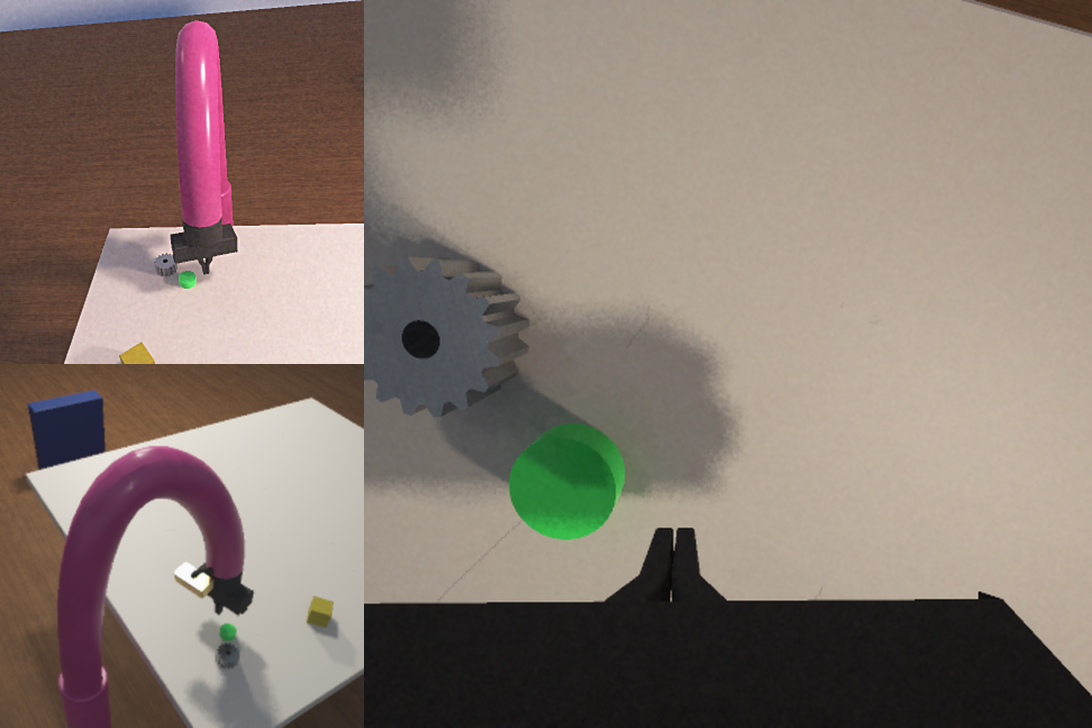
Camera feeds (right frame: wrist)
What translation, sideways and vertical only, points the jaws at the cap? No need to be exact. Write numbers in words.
Left four centimetres, up one centimetre

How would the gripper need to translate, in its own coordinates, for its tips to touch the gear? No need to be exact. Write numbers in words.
Left eight centimetres, up six centimetres, forward one centimetre

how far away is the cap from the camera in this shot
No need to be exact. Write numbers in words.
Seventeen centimetres

